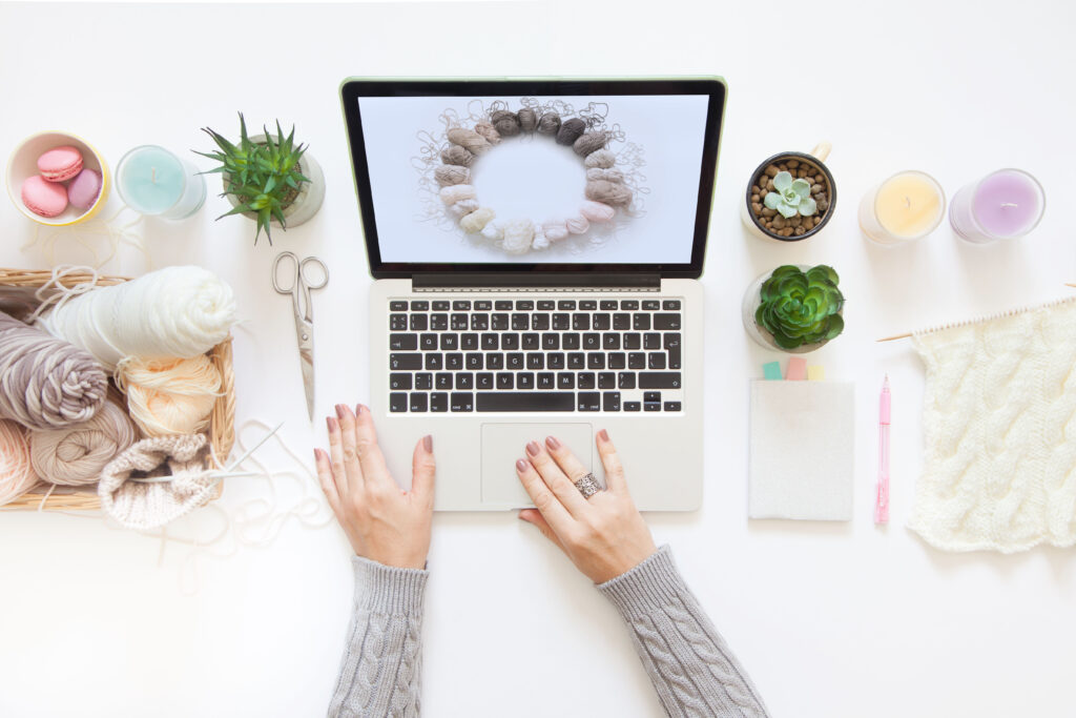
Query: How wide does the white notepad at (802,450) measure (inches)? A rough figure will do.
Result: Roughly 4 in
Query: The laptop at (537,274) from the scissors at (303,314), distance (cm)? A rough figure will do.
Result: Roughly 23 cm
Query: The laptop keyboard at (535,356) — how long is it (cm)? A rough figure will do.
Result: Roughly 27 cm
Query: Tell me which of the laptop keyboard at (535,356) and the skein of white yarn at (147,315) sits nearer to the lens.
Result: The skein of white yarn
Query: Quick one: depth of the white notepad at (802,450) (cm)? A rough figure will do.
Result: Roughly 70 cm
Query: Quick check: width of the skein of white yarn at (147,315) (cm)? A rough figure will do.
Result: Roughly 7 cm
